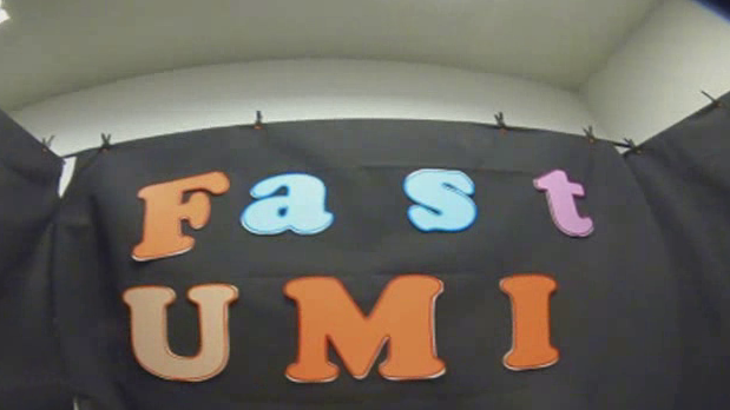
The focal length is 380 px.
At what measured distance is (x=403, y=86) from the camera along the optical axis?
6.807ft

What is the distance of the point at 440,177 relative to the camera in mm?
1176

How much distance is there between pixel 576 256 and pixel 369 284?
27.64 inches

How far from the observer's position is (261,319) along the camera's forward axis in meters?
0.89

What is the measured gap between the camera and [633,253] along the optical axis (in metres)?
1.13

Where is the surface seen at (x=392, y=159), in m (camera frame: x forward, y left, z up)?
(1.190, -0.087, 0.166)

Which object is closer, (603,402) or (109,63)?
(603,402)

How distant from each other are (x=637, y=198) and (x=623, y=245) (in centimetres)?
28.4

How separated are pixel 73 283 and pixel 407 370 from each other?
1061 mm

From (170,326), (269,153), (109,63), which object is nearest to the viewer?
(170,326)

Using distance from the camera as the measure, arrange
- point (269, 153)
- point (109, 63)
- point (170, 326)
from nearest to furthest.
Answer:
1. point (170, 326)
2. point (269, 153)
3. point (109, 63)

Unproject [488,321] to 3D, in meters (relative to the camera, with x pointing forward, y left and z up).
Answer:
(0.964, -0.354, -0.348)

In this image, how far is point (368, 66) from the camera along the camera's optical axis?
2.12 m

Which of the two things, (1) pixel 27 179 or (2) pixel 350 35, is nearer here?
(1) pixel 27 179

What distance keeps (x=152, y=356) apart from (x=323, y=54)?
2.08 meters

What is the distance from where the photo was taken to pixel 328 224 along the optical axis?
1058 millimetres

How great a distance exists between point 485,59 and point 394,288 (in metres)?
2.01

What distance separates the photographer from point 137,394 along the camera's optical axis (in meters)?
0.79

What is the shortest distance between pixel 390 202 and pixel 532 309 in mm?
550

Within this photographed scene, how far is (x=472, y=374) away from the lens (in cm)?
88.6

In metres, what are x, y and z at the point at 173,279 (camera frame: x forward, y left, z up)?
(0.929, 0.530, -0.215)

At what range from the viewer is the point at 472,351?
3.002 ft
